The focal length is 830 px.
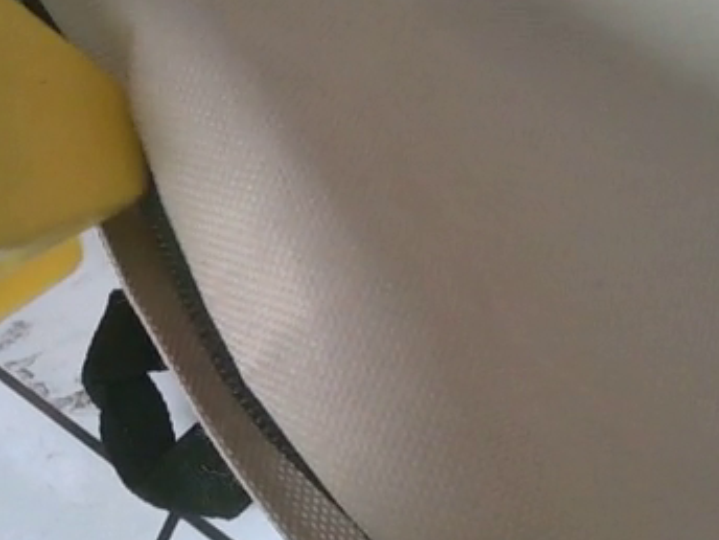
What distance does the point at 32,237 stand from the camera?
0.276 ft

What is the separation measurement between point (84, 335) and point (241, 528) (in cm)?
8.0

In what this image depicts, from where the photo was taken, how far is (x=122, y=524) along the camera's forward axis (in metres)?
0.234

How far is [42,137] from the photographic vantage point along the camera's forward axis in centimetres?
8.9

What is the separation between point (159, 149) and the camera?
10.9 centimetres

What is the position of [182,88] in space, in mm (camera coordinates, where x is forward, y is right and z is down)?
(110, -23, -24)

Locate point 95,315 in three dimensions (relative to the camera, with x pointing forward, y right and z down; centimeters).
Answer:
(25.0, -8.2, 1.4)

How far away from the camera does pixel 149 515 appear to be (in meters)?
0.231

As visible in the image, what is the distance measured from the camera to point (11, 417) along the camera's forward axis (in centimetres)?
25.7

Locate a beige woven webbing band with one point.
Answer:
(239,425)

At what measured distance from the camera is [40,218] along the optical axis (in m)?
0.086

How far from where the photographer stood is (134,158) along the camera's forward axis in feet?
0.352

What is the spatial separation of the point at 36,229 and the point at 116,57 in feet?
0.117
